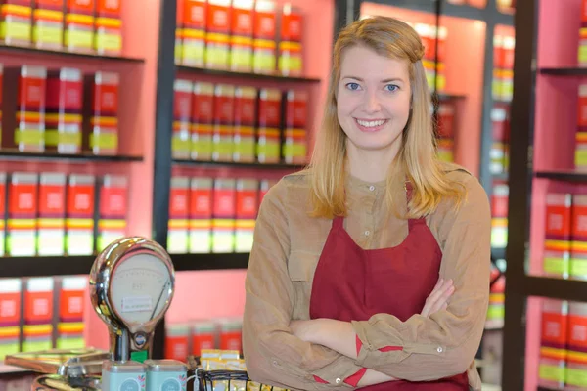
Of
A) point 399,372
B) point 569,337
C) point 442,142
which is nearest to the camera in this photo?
point 399,372

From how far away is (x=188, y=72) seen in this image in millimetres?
4246

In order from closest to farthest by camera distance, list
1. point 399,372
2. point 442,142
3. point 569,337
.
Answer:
point 399,372
point 569,337
point 442,142

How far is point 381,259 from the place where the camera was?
176cm

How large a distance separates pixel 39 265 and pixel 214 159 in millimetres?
1033

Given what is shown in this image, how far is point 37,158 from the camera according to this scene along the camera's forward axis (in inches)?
147

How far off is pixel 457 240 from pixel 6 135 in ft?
8.15

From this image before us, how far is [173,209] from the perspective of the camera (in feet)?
13.7

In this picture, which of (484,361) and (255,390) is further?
(484,361)

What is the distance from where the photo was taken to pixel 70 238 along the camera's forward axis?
3840 mm

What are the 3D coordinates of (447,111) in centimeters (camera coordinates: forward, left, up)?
(509, -90, 49)

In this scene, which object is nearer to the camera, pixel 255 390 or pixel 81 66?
pixel 255 390

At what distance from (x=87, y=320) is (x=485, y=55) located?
2.72 m

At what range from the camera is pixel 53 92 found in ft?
12.5

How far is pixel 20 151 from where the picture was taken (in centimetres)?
368

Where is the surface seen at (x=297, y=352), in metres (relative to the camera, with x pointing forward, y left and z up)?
(1.73, -0.01, -0.31)

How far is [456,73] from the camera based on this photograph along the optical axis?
5066 mm

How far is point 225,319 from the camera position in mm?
4363

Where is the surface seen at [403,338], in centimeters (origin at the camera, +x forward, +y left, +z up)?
(169, -21, -28)

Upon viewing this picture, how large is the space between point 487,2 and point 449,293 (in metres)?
3.74

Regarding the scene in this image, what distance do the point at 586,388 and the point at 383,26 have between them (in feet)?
8.55

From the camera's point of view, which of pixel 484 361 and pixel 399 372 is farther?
pixel 484 361

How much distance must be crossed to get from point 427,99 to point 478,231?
32 cm
